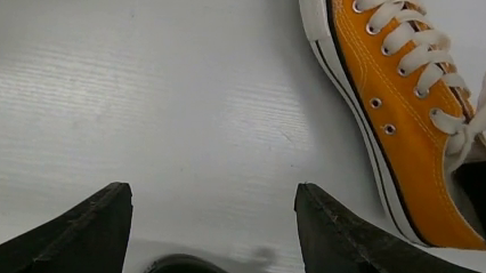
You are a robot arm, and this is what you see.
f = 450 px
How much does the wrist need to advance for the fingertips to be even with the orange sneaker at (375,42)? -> 16.7cm.
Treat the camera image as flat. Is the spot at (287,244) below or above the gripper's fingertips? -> Below.
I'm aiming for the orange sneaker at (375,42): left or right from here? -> Right.
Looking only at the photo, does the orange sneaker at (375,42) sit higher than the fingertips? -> Yes.
